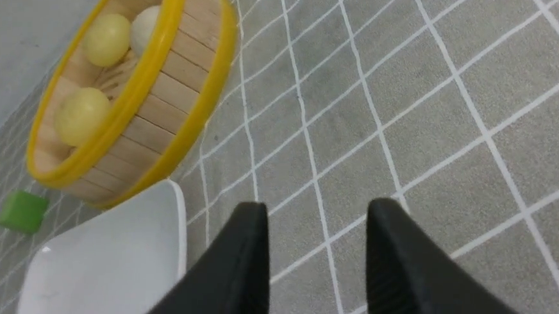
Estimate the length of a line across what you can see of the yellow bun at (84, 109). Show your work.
True span ≈ 5.4 cm
Edge pixels: (58, 136), (102, 92)
Span in the image = √((102 - 58)² + (136 - 92)²) = 62 px
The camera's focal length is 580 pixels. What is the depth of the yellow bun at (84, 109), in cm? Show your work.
Depth = focal length × true span / span in the image = 580 × 5.4 / 62 = 50.5 cm
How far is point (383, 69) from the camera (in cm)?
32.6
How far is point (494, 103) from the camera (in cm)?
26.0
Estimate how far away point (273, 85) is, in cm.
40.4
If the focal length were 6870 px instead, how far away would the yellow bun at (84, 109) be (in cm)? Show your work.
Depth = focal length × true span / span in the image = 6870 × 5.4 / 62 = 598.4 cm
